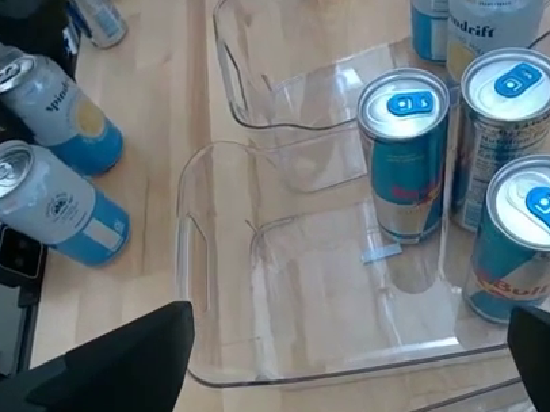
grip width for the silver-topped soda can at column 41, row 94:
5.9 centimetres
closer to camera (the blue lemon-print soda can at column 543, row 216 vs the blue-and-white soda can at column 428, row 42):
the blue lemon-print soda can
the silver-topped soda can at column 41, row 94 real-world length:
12.8 centimetres
